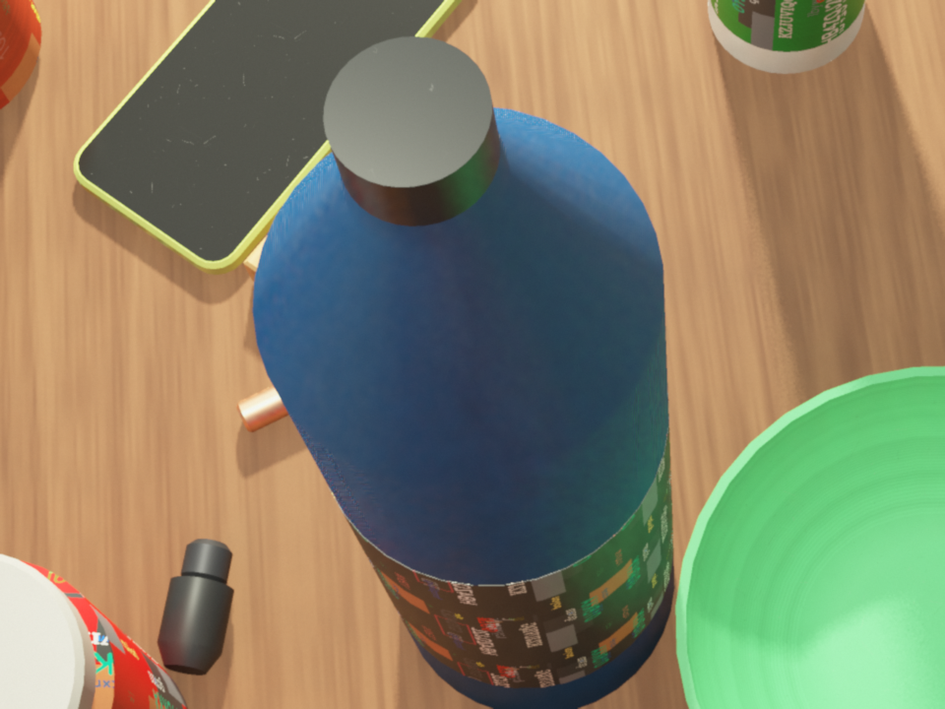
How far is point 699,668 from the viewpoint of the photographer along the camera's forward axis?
0.591 metres

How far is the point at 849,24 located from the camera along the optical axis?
0.681 meters

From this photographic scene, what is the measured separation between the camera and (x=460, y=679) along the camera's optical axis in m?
0.602

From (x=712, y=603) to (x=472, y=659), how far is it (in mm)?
85

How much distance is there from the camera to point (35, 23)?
72.1 cm

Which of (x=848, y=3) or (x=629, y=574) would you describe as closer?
(x=629, y=574)

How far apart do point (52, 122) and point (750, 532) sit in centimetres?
29.4

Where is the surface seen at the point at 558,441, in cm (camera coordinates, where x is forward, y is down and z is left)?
(40.5, 1.8, -1.7)

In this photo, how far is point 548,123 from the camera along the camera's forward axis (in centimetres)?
43.0

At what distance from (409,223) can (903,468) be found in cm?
31.1

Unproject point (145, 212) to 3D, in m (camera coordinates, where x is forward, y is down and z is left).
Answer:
(0.693, -0.049, 0.114)

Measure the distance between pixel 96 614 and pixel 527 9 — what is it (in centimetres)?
28.7

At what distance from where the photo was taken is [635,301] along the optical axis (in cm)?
40.8

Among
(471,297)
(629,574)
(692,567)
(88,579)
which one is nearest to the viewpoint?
(471,297)

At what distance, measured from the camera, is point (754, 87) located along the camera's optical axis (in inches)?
27.39

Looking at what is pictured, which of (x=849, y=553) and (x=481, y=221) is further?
(x=849, y=553)

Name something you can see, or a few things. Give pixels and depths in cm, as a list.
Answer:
- plug (197, 610): 62.5 cm

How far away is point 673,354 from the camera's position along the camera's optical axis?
0.662m
